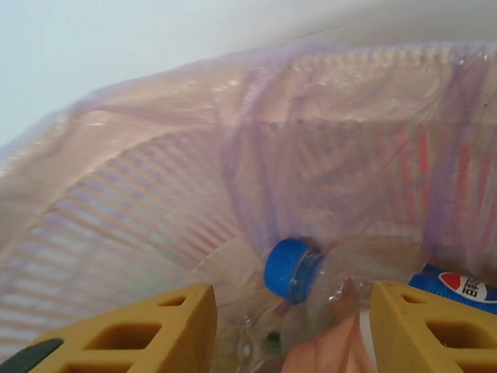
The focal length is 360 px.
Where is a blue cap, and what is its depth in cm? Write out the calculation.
Position in the image: (283, 261)
Edges: (272, 291), (299, 242)
Apparent span = √((299 − 272)² + (291 − 242)²) = 56 px
Physical span ≈ 2.8 cm
Distance from the camera = focal length × physical span ÷ apparent span = 360 × 2.8 ÷ 56 = 18.0 cm
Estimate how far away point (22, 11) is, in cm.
33.4
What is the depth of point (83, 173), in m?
0.128
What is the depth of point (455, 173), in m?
0.104
